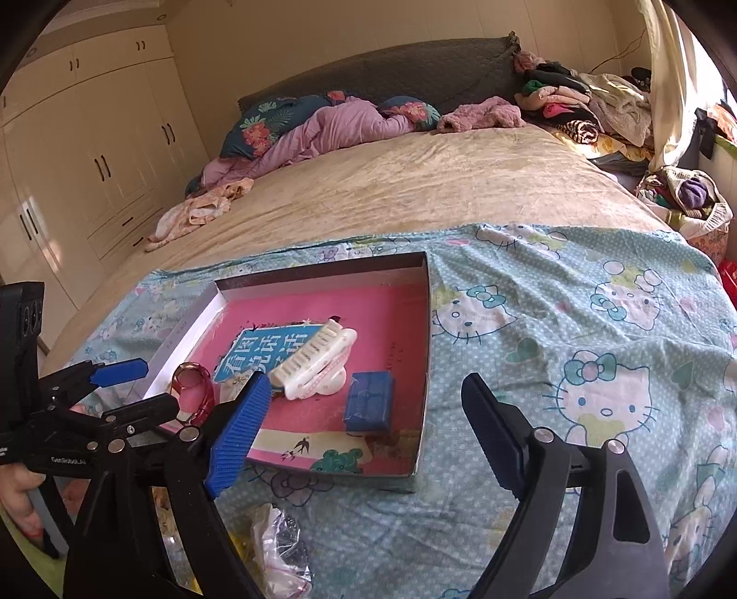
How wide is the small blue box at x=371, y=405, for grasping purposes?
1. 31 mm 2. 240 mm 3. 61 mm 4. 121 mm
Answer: 1.
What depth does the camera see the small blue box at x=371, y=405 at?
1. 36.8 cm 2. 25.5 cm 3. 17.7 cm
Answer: 3.
